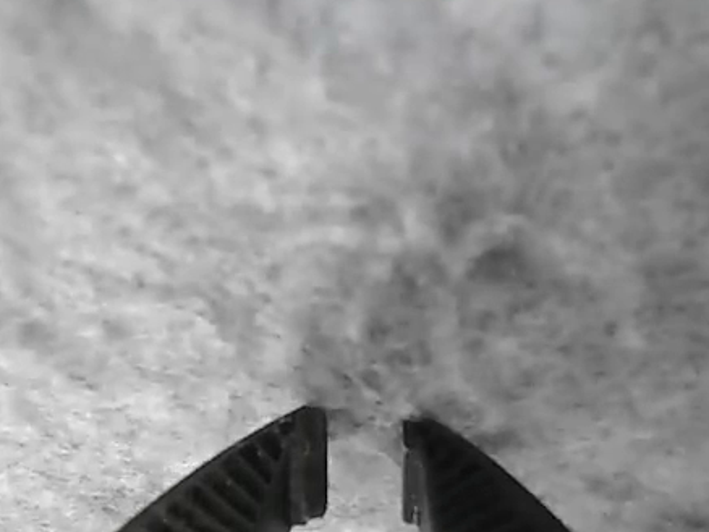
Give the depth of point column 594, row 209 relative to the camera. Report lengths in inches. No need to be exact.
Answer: 3 in
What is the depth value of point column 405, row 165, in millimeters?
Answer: 75 mm
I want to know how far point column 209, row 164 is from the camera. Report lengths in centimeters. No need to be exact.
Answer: 8 cm
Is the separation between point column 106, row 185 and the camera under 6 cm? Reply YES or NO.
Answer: NO
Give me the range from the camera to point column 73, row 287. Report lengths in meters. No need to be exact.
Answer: 0.10 m
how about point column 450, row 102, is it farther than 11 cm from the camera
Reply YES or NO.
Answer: NO
